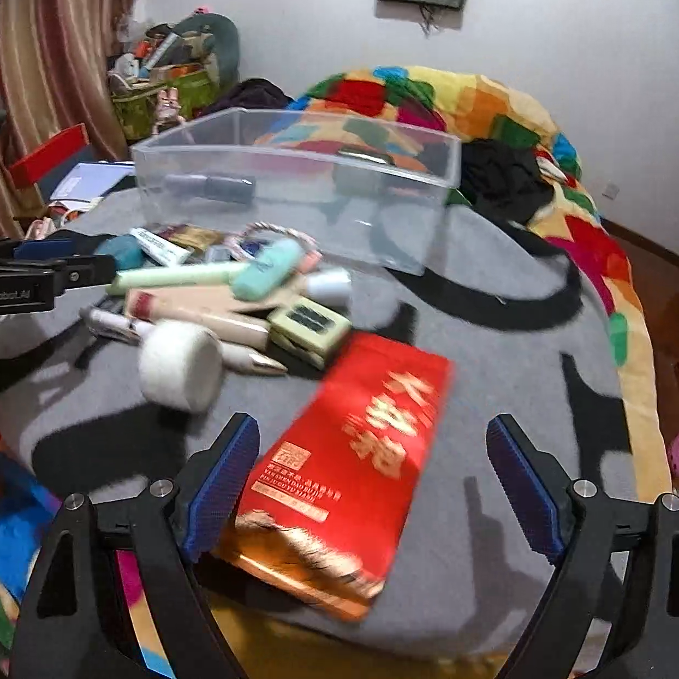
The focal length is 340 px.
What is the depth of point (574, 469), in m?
0.142
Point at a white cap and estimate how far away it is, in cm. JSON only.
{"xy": [329, 288], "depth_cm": 18.7}
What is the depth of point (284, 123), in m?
0.310
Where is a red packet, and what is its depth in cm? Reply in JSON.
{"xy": [323, 505], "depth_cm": 9.9}
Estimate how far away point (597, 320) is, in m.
0.227
